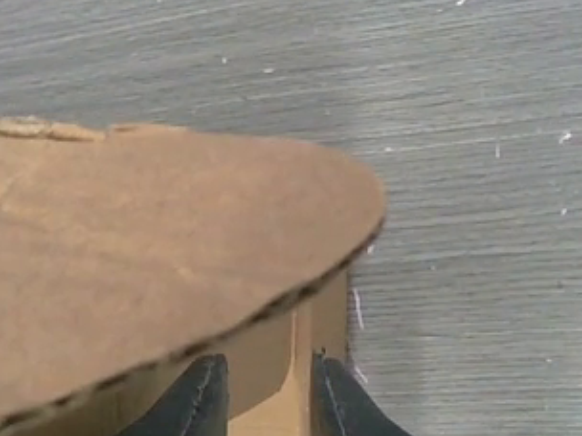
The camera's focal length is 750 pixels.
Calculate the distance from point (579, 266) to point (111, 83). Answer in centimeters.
Approximately 21.9 centimetres.
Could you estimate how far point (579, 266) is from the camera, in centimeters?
Approximately 28.6 centimetres.
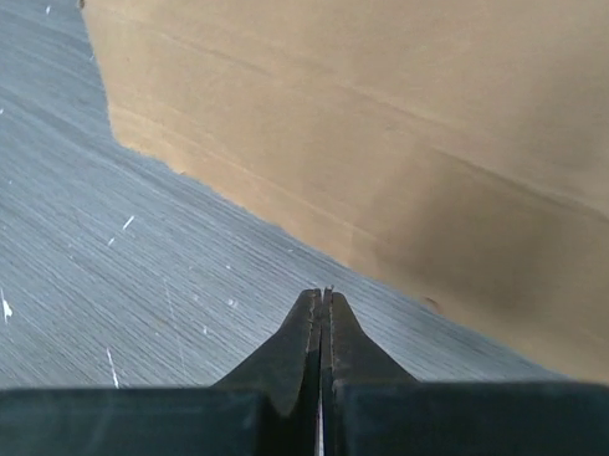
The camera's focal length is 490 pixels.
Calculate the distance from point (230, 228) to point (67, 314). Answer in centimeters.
Approximately 13.2 centimetres.
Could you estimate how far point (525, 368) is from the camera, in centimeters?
Approximately 17.2 centimetres.
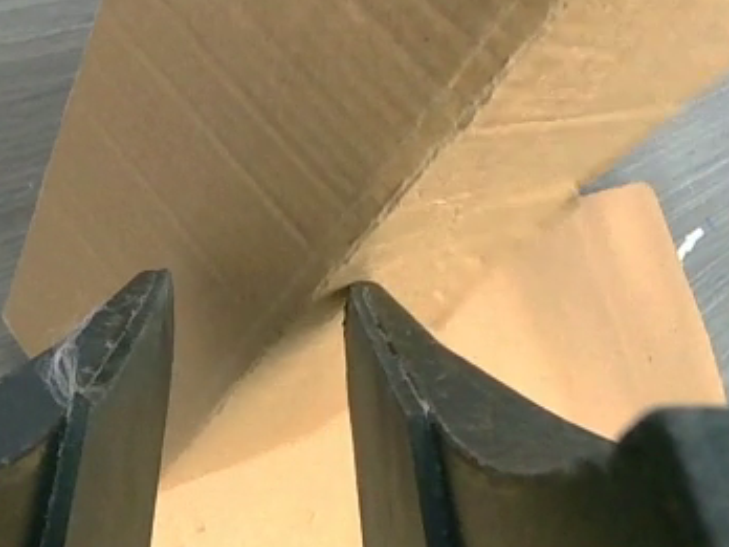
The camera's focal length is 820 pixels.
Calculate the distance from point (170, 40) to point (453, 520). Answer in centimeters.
Approximately 10.4 centimetres.
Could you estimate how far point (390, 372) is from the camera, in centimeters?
Approximately 10.1 centimetres.
